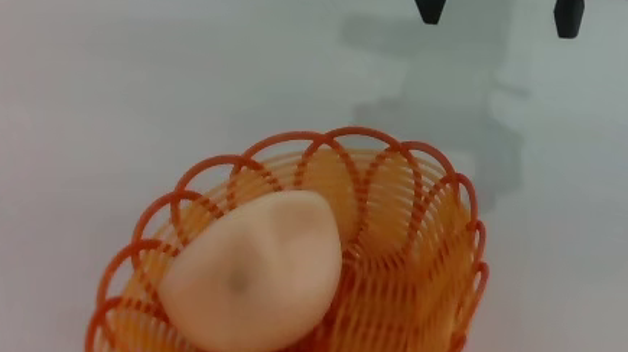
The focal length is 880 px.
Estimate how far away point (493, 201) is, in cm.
43.1
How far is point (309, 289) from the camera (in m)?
0.326
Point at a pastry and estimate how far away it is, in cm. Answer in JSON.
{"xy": [253, 273], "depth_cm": 31.8}
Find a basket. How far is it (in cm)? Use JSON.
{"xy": [422, 280], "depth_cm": 36.5}
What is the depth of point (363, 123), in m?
0.488
